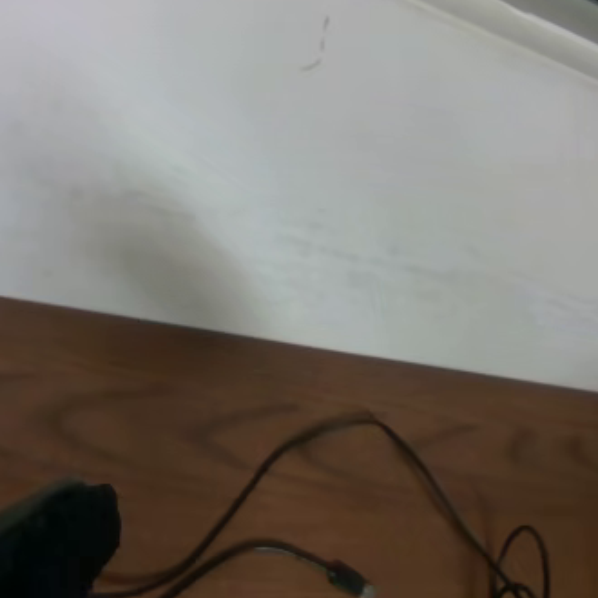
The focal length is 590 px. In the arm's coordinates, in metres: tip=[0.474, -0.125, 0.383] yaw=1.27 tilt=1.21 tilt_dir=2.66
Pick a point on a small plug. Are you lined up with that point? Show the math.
Small plug: pixel (343, 575)
Going straight down, the gripper lands: below the image
Error right in the image ~ 0.164 m
Error up in the image ~ 0.109 m
Image right, in the arm's axes = (cos(yaw), sin(yaw)) = (cos(1.27), sin(1.27)) = (0.296, 0.955)
Image up, in the arm's axes = (-sin(yaw), cos(yaw)) = (-0.955, 0.296)
Move = error right * image right + error up * image up = 0.164 * (0.296, 0.955) + 0.109 * (-0.955, 0.296) = (-0.056, 0.189) m
New position = tip + move = (0.474, -0.125) + (-0.056, 0.189) = (0.418, 0.064) m
Length of the move = sqrt((-0.056)**2 + 0.189**2) = 0.197 m
Lined up (within 0.02 m)? 0.197 >= 0.02, so no
